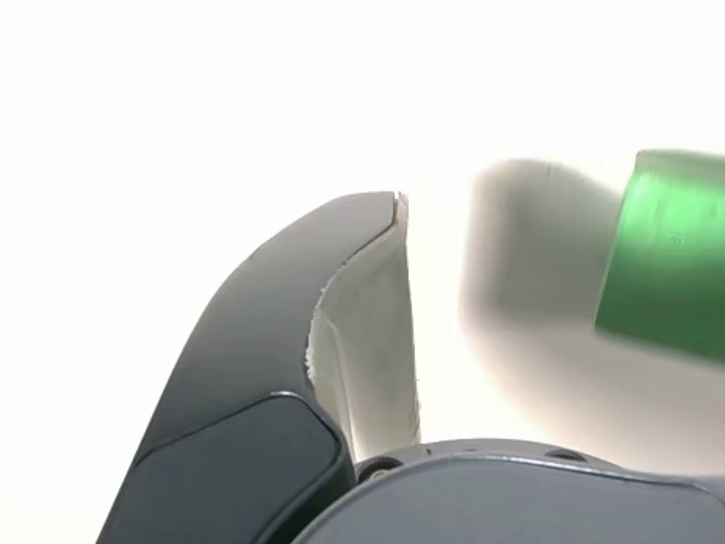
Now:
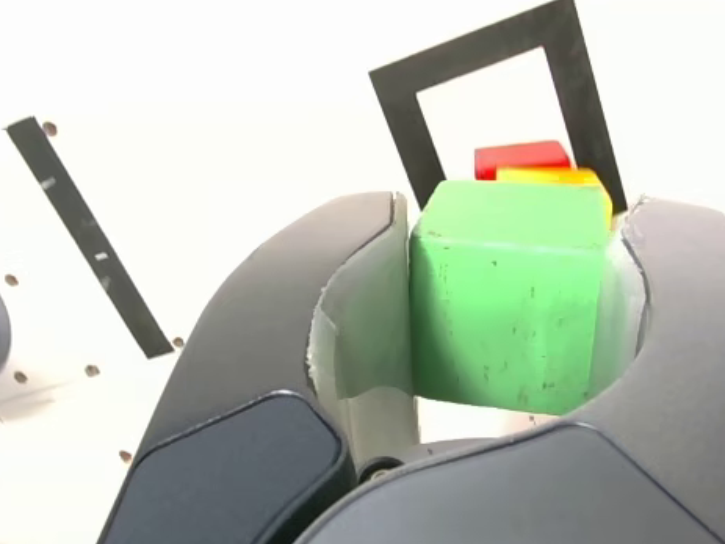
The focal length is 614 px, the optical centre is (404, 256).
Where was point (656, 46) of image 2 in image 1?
out of view
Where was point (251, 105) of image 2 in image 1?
out of view
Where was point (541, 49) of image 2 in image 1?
out of view
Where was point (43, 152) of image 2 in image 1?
out of view
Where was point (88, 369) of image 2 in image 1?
out of view
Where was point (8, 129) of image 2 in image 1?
out of view
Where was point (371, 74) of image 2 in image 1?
out of view
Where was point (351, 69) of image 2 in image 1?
out of view
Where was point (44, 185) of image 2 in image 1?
out of view
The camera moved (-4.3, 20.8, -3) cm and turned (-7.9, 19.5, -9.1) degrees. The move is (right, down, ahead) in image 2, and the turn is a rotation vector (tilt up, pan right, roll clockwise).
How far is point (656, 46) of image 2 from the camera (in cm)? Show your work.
In image 1: out of view, so can't triangulate
Depth by eye ≈ 26.8 cm
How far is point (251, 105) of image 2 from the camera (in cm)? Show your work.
In image 1: out of view, so can't triangulate
Depth by eye ≈ 29.9 cm
